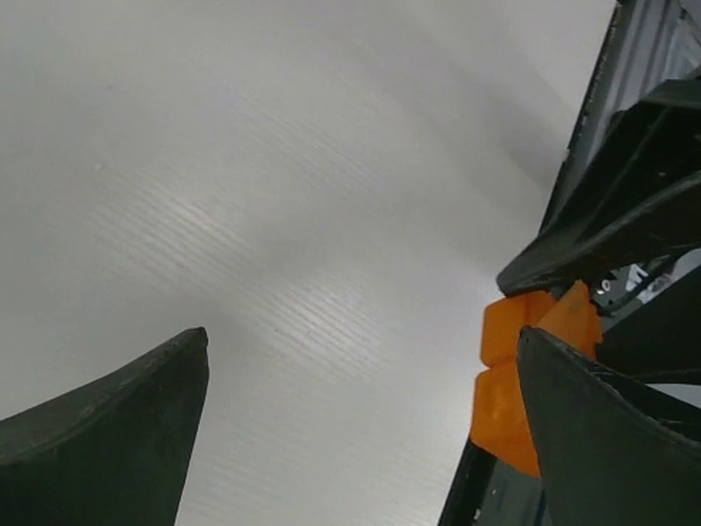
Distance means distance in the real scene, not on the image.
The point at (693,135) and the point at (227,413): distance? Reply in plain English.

Around 25.9 cm.

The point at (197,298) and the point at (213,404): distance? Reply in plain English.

Around 6.0 cm.

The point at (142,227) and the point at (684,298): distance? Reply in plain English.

Around 25.8 cm.

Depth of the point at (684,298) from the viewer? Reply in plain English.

It's 19.3 cm away.

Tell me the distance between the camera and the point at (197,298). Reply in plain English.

About 31.6 cm.

